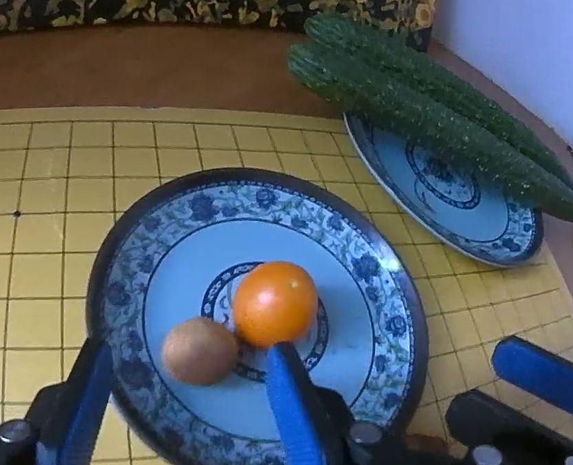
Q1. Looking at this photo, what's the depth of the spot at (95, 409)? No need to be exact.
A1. 9 cm

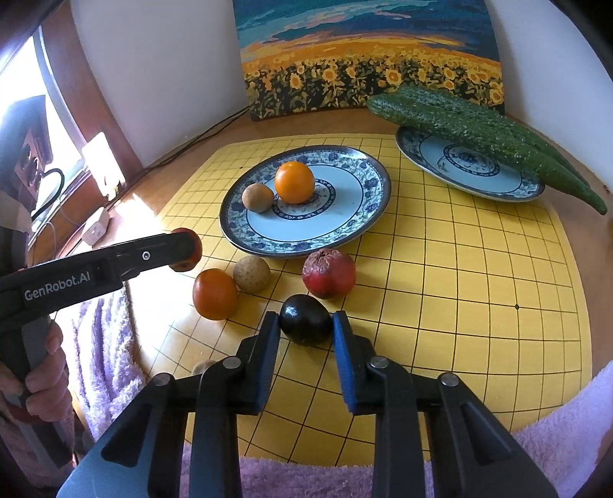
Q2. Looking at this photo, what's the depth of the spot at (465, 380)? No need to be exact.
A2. 9 cm

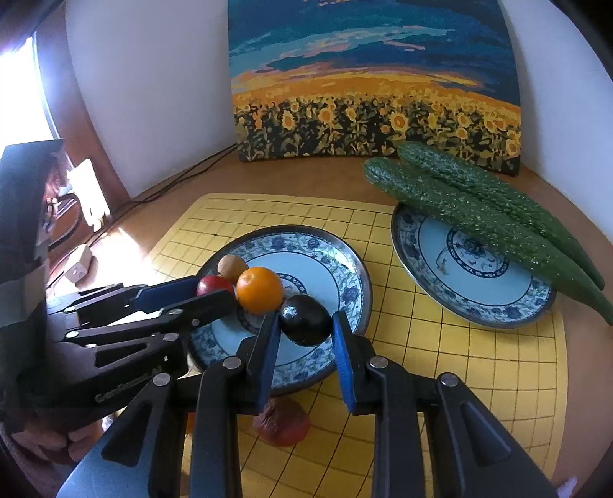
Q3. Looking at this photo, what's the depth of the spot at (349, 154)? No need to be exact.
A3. 33 cm

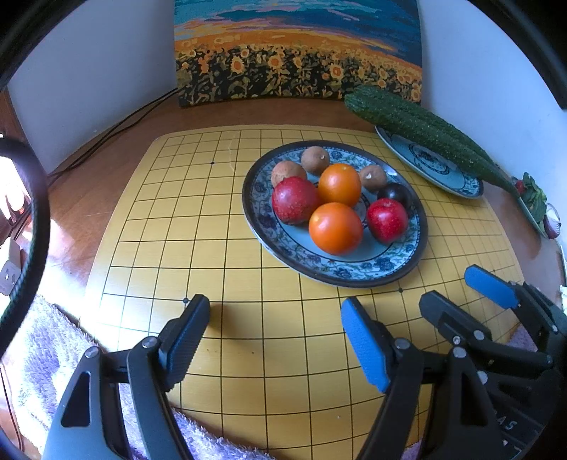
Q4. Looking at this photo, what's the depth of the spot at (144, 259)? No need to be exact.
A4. 14 cm

